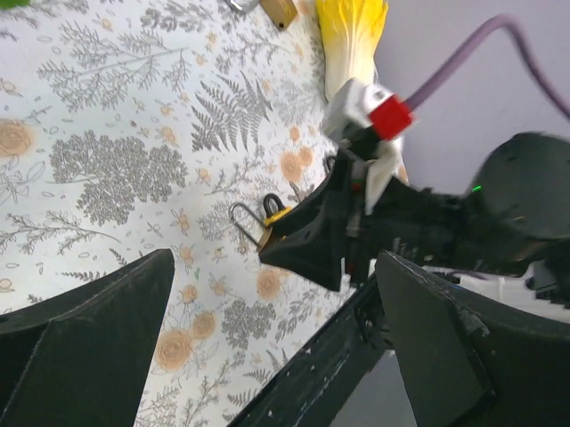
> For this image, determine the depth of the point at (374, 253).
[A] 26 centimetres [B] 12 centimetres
A
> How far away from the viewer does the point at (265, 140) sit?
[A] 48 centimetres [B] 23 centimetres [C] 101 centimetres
A
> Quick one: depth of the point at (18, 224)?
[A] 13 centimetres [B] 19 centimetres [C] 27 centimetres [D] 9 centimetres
C
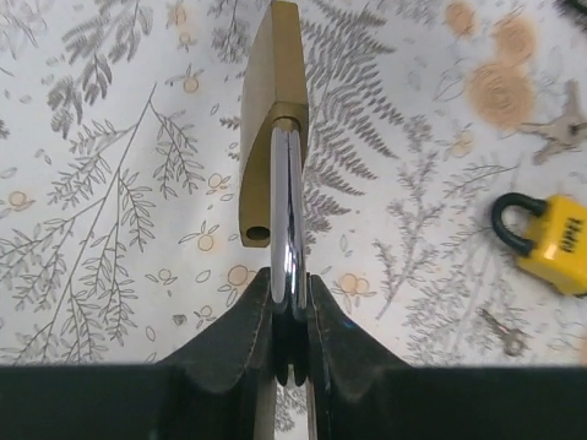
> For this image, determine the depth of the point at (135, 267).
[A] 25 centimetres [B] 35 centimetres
A
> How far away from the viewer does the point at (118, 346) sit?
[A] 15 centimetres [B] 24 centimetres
B
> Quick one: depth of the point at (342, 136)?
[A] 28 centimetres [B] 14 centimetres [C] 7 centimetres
A
